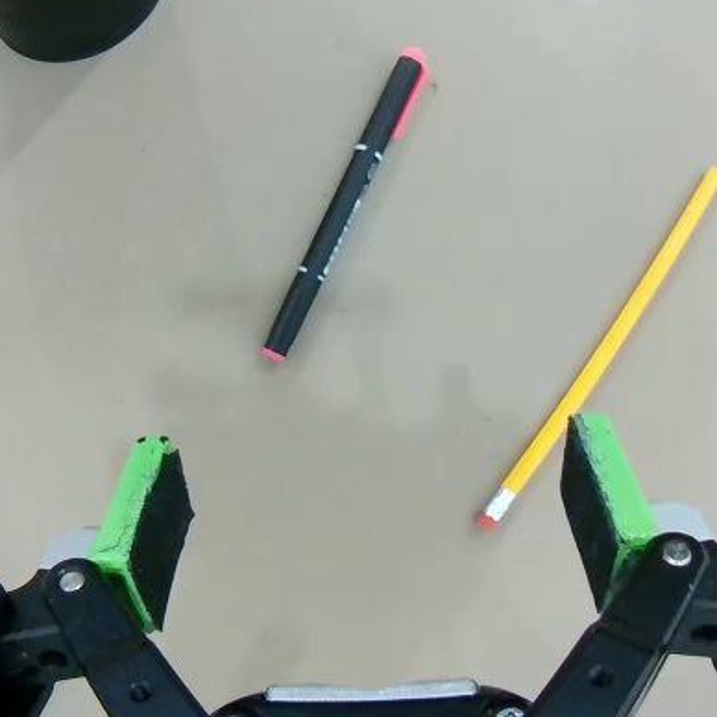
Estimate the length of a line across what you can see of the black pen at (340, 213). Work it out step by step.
Physical size ≈ 13.1 cm
Edge pixels: (268, 358), (420, 54)
Apparent size = √((420 - 268)² + (358 - 54)²) = 340 px
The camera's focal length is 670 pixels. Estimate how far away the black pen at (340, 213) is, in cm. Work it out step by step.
Distance = focal length · physical size / apparent size = 670 · 13.1 / 340 = 25.8 cm
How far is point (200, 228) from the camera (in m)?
0.24
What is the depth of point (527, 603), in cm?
24.9
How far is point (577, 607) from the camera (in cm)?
25.1
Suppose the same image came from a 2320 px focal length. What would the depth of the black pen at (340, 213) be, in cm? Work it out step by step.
Distance = focal length · physical size / apparent size = 2320 · 13.1 / 340 = 89.4 cm
